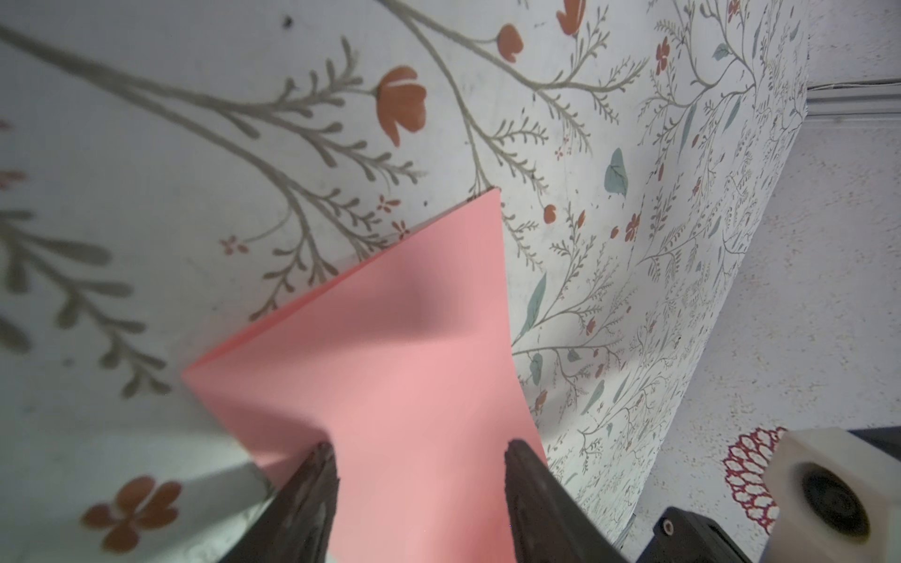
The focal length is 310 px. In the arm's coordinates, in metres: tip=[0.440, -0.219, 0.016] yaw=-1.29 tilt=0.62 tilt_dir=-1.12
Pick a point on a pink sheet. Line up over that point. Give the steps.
Pink sheet: pixel (390, 366)
Where the gripper would land: (390, 420)
Error right in the image ≈ 0.000 m
Error up in the image ≈ 0.021 m
Image right, in the arm's axes = (cos(yaw), sin(yaw)) = (cos(-1.29), sin(-1.29)) = (0.277, -0.961)
Image up, in the arm's axes = (-sin(yaw), cos(yaw)) = (0.961, 0.277)
Move = error right * image right + error up * image up = 0.000 * (0.277, -0.961) + 0.021 * (0.961, 0.277) = (0.020, 0.006) m
Target = tip + move = (0.440, -0.219) + (0.020, 0.006) = (0.460, -0.213) m
Distance to move = sqrt(0.020^2 + 0.006^2) = 0.021 m
Lined up to begin with (within 0.02 m)? 0.021 >= 0.02, so no
